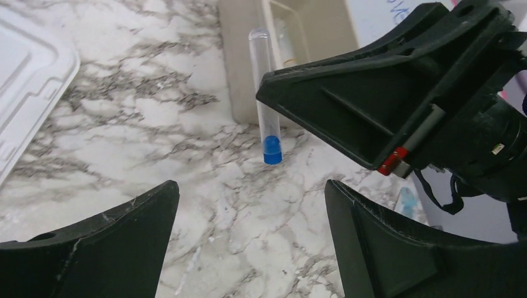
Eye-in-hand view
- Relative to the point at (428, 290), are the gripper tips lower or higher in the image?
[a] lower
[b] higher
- b
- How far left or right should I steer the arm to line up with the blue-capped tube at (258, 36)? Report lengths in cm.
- Right: 0.4 centimeters.
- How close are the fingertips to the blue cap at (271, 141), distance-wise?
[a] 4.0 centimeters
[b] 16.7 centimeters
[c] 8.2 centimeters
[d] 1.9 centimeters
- a
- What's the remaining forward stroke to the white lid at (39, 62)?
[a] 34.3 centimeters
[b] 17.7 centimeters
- b
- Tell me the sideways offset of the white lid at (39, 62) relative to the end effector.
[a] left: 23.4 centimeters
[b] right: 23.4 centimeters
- a
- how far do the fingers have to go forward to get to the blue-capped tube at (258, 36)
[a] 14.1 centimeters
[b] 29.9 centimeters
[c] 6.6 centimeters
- c
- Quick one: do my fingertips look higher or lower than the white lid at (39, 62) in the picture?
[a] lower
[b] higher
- a
